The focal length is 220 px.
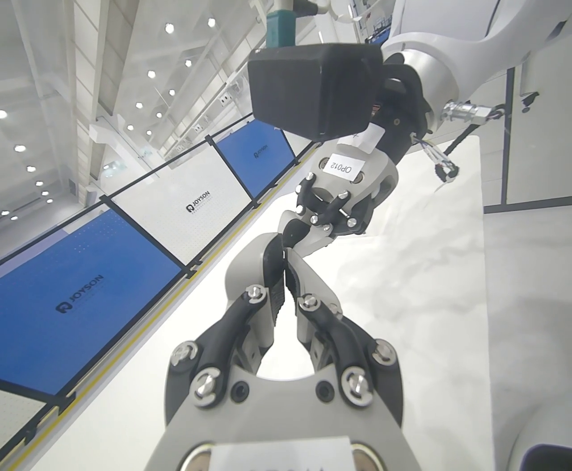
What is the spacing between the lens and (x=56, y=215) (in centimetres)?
405.7

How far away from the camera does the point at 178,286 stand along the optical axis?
255.3cm

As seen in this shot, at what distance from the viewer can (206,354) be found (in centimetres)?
6.9

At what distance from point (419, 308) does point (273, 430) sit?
225mm

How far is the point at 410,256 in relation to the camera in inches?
10.58

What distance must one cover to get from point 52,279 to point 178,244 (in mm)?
1144

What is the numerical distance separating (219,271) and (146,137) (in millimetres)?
5217

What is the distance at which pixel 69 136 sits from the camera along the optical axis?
12.682 feet

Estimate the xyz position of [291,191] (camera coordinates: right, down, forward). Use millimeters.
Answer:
(95, -790, 2659)

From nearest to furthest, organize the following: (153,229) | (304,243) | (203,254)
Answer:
(304,243)
(153,229)
(203,254)

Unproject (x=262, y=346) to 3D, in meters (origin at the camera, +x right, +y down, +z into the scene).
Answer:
(-0.010, 0.046, 0.096)

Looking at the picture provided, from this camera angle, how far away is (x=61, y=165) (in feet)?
13.328

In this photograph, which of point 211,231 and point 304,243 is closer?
point 304,243

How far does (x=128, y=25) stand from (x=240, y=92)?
1.980 metres

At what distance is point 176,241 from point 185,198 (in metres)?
0.546

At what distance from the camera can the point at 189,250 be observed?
2574mm

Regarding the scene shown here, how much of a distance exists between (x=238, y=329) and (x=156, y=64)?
19.060 ft

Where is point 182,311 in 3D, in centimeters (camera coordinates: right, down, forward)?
(-25.7, 15.6, 50.2)

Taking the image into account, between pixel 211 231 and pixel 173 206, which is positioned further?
pixel 211 231

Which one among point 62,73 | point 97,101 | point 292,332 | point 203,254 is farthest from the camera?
point 97,101

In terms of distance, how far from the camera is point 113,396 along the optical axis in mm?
393

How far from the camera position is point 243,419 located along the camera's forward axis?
53 millimetres

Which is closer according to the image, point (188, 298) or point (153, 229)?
point (188, 298)
